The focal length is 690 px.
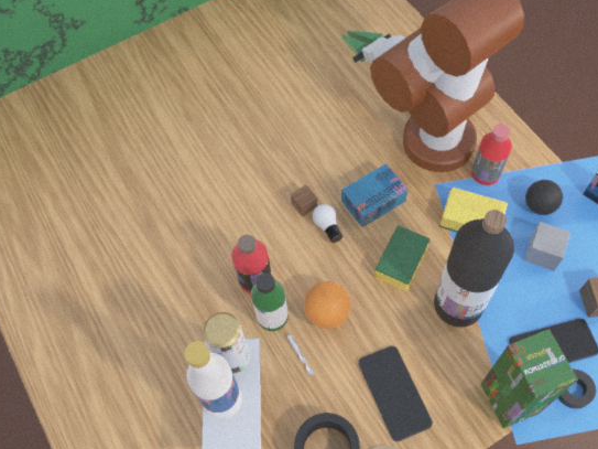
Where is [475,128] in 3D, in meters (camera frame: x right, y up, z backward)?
(0.348, 0.189, -1.363)

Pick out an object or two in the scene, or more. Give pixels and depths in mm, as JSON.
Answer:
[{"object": "phone", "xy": [394, 394], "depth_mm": 1142}, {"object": "bottle", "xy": [213, 381], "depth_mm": 909}, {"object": "box", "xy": [373, 195], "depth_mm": 1284}]

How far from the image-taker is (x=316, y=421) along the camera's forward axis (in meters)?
1.087

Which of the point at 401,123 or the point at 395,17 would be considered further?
the point at 395,17

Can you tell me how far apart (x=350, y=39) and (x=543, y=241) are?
54.4 cm

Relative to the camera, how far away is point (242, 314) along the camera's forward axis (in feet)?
4.036

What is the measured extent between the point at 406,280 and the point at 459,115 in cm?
30.5

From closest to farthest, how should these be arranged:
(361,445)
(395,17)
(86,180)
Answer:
(361,445), (86,180), (395,17)

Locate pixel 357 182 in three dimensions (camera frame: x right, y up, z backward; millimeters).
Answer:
(110, 79, -1299)

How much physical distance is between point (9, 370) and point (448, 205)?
1.477 metres

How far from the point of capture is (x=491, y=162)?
1268 millimetres

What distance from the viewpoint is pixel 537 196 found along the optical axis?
1254 mm

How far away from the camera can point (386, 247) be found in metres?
1.241

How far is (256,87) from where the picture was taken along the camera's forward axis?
1.476 meters

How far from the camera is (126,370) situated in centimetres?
119.1

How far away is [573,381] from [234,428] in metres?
0.495

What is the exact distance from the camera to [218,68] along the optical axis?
4.937 ft
